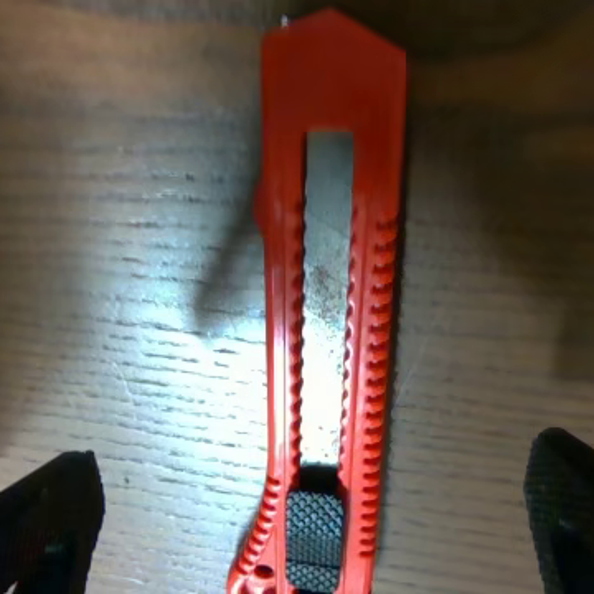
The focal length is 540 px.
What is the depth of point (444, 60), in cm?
9.0
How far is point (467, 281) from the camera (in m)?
0.105
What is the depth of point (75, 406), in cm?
13.5
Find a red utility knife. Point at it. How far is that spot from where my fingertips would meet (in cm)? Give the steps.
Where the fingertips would meet: at (294, 491), depth ≈ 9.5 cm
Red utility knife: at (335, 68), depth ≈ 8.5 cm
Ahead = object depth - fingertip depth = 8.5 - 9.5 = -1.0 cm
Right of the fingertips ≈ 0.7 cm
Down from the fingertips ≈ -7.1 cm
Distance = √(ahead² + right² + down²) = √((-1.0)² + 0.7² + (-7.1)²) = 7.2 cm
